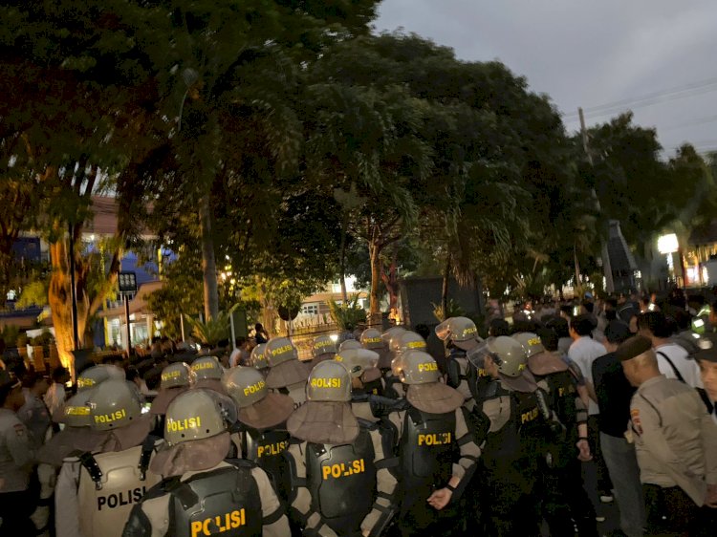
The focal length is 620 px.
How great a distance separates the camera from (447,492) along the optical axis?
168 inches

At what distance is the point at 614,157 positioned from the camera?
3447 cm

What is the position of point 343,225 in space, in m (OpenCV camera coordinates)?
(-0.44, -1.25, 18.16)

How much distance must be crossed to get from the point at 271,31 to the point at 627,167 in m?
26.2

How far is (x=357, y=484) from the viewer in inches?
150

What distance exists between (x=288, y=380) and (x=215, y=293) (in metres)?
9.40

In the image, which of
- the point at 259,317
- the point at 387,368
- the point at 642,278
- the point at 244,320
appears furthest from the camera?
the point at 642,278

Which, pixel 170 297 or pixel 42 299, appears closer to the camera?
pixel 170 297

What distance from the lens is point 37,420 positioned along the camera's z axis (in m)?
6.04

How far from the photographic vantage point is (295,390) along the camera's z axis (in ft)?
19.1

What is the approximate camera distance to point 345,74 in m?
17.0

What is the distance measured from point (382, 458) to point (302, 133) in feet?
37.3

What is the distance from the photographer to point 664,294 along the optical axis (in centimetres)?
1445

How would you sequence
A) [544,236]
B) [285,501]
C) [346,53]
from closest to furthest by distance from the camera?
1. [285,501]
2. [346,53]
3. [544,236]

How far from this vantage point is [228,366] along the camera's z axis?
32.8 feet

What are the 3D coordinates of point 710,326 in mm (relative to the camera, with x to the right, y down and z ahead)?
(4265, 700, 7484)

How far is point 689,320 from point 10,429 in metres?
6.84

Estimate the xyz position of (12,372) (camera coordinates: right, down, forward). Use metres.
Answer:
(-4.45, 1.34, 7.96)

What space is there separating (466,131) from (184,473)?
14923mm

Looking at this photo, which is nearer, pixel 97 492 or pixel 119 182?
pixel 97 492

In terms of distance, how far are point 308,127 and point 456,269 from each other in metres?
6.07

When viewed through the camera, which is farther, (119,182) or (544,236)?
(544,236)

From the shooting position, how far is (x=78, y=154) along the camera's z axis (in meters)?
11.1
